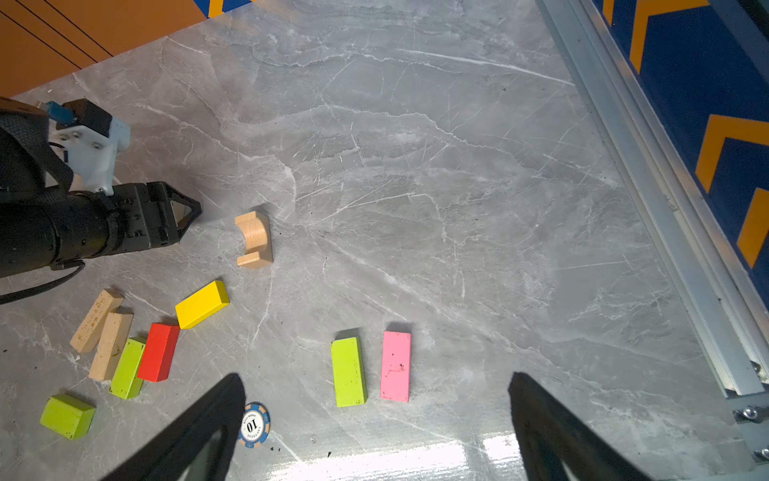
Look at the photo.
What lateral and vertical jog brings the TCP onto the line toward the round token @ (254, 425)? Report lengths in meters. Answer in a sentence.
The sideways and vertical offset from the gripper's axis to the round token @ (254, 425) is 0.130 meters left and 0.222 meters down.
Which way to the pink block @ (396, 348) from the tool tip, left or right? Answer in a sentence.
Relative to the gripper, the pink block @ (396, 348) is on the right.
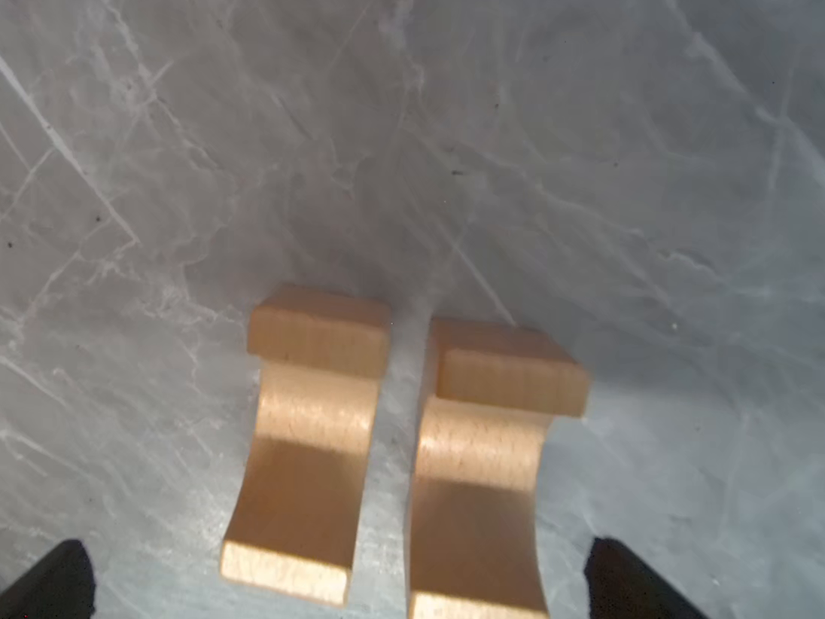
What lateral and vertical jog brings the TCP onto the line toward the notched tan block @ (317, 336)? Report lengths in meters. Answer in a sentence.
The sideways and vertical offset from the gripper's axis to the notched tan block @ (317, 336) is 0.003 meters left and 0.031 meters up.
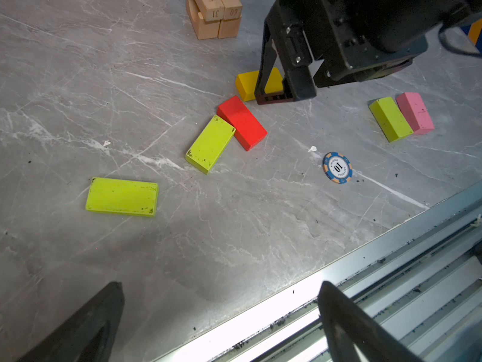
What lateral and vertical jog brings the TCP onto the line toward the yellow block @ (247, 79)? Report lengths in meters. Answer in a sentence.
The sideways and vertical offset from the gripper's axis to the yellow block @ (247, 79) is 0.037 meters right and 0.075 meters up.
